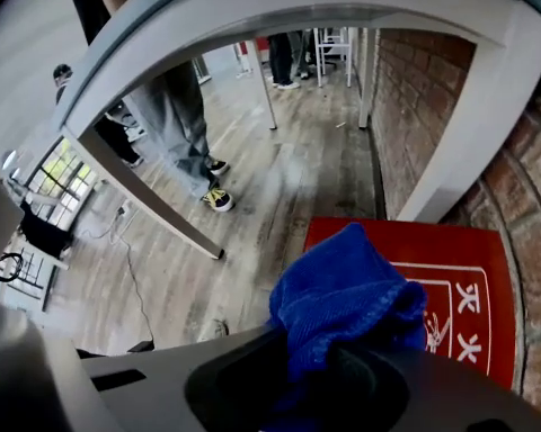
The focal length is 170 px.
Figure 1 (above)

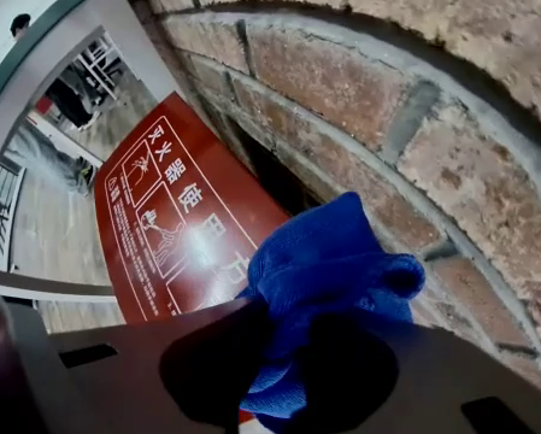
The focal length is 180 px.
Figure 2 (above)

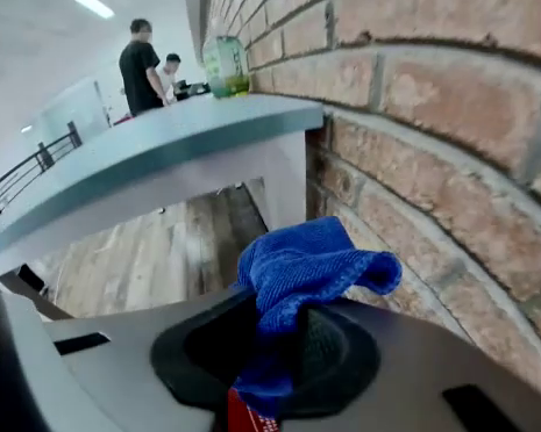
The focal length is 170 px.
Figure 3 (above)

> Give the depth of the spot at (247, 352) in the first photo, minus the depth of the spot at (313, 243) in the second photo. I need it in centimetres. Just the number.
-4.4
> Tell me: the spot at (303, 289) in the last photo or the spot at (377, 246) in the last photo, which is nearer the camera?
spot at (303, 289) in the last photo
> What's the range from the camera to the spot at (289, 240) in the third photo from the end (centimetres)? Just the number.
75.3
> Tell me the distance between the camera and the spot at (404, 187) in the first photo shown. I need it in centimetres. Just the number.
42.7
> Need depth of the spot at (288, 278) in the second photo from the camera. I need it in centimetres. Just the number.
9.6
